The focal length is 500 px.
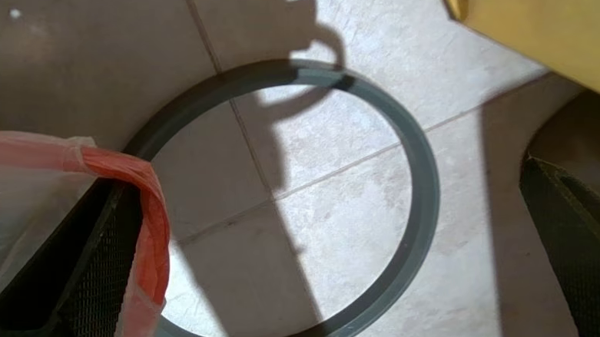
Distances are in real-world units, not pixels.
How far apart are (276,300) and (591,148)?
0.276m

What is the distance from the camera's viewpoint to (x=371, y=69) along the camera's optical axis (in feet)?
1.128

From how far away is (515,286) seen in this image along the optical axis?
0.508 m

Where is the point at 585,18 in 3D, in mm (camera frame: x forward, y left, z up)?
(253, -144, 76)

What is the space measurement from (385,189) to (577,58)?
0.540 feet

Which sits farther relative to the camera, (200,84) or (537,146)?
(537,146)

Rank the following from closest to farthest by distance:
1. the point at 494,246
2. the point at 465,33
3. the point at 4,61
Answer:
the point at 4,61 < the point at 465,33 < the point at 494,246

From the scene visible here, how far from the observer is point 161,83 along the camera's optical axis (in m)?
0.310

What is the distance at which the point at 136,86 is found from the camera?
1.006ft

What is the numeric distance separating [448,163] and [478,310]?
191mm

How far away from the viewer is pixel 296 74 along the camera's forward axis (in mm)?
324

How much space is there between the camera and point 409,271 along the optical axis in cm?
41.9

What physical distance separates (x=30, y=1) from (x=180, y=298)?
22.9 centimetres

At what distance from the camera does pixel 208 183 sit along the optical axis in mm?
346

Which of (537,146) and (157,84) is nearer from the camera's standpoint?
(157,84)

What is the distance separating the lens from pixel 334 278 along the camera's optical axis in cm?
42.3

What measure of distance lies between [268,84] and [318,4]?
0.190ft

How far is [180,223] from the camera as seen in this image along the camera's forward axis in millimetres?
354

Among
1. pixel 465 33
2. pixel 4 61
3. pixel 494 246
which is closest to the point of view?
pixel 4 61

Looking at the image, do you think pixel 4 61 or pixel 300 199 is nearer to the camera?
pixel 4 61

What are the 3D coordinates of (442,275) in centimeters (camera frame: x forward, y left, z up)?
(46.7, -13.5, -10.3)

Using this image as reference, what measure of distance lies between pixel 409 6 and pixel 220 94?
0.451ft

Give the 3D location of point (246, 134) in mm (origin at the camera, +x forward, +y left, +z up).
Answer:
(337, 37, 23)
